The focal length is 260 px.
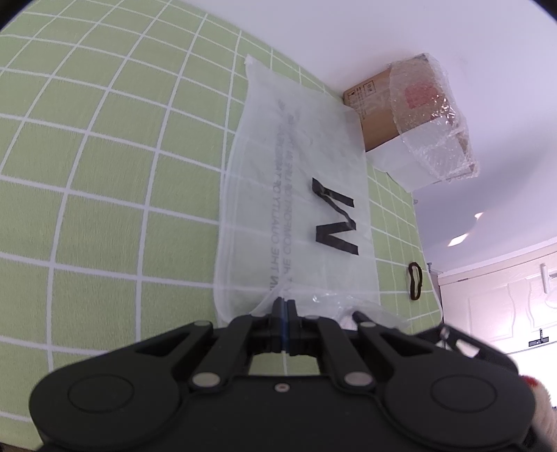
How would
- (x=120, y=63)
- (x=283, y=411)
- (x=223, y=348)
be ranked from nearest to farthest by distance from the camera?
(x=283, y=411)
(x=223, y=348)
(x=120, y=63)

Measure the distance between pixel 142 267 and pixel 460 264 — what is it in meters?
2.593

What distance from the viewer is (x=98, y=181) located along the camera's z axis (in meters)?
0.113

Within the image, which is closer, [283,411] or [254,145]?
[283,411]

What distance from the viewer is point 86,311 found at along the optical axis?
95 mm

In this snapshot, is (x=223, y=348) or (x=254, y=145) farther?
(x=254, y=145)

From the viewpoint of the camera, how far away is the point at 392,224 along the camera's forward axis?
1.200 feet

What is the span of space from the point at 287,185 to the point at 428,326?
0.354 m

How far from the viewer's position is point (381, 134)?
31.3 centimetres

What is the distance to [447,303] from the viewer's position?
2.396 metres

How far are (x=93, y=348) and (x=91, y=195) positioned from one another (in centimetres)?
8.1

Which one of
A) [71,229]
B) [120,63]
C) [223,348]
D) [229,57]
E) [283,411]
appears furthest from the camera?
[229,57]

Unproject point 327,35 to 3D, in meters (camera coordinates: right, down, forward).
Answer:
(0.056, -0.279, 0.263)

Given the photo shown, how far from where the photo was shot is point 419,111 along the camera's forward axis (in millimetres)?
263

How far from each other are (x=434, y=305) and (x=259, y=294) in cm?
40.9

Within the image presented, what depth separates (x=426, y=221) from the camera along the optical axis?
0.945m

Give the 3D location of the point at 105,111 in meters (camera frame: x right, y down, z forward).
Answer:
(-0.118, -0.085, 0.120)

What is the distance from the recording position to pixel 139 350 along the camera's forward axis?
6.7 cm

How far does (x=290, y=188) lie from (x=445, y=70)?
340 mm

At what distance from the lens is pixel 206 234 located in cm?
15.6

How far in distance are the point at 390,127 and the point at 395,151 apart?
45 millimetres

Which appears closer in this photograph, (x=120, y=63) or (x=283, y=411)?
(x=283, y=411)

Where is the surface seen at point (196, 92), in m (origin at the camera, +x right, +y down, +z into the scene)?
(-0.074, -0.122, 0.176)
